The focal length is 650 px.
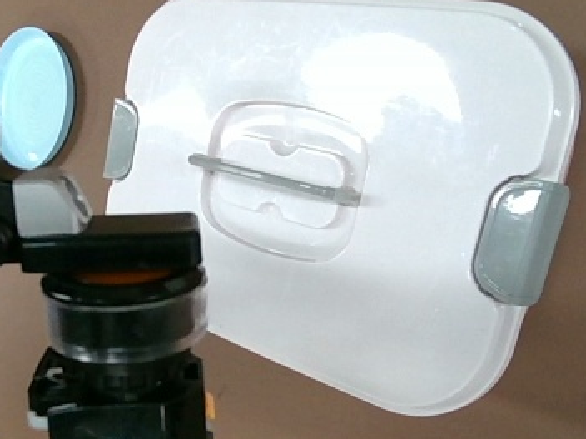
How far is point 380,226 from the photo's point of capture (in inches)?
15.31

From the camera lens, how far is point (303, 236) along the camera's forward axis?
419mm

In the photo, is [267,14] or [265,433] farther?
[265,433]

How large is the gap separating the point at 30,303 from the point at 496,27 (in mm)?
697

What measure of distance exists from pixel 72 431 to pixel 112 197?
34.0 centimetres

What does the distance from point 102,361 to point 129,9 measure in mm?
628

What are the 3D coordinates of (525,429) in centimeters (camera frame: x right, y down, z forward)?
(17.1, 15.7, 48.9)

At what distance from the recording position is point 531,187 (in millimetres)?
341

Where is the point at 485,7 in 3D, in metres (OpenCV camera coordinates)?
(0.101, -0.113, 0.360)

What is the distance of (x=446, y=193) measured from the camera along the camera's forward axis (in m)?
0.367

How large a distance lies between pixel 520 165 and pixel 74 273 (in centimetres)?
24.7

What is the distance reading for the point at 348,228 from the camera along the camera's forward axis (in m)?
0.402

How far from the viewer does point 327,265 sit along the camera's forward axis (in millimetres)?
409

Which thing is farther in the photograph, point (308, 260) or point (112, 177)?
point (112, 177)

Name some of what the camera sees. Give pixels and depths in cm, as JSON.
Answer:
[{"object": "switch", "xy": [124, 365], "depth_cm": 18.1}]

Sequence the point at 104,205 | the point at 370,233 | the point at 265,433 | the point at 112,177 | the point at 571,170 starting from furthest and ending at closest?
the point at 104,205, the point at 265,433, the point at 112,177, the point at 571,170, the point at 370,233

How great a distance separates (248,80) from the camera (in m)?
0.440

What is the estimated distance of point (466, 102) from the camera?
36.1 cm
